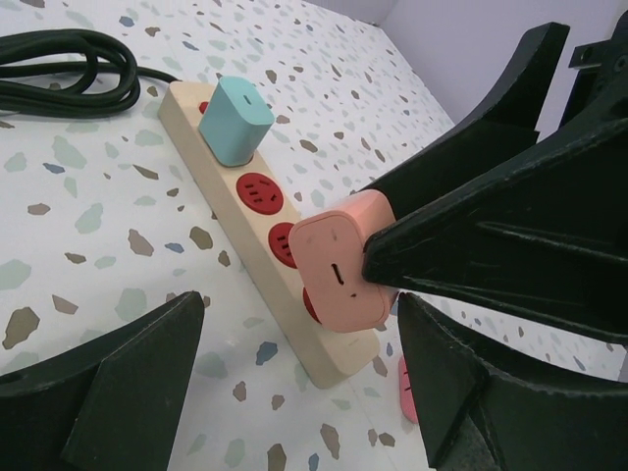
### How far does the camera sit from the point at (403,24)? Round it.
76 centimetres

### How far does the camera sit from the point at (156,45)? Round it.
35 centimetres

### How far does the camera sit from the point at (14,304)? Round it.
18 centimetres

### How far does the camera sit from the point at (482,230)? Round it.
11 centimetres

### How far does the camera sit from the point at (519,20)? Round it.
62 centimetres

### How far does the camera sit from the point at (358,291)? Round it.
13 centimetres

### How far from the camera would you say the point at (108,90) is? Round it.
29 centimetres

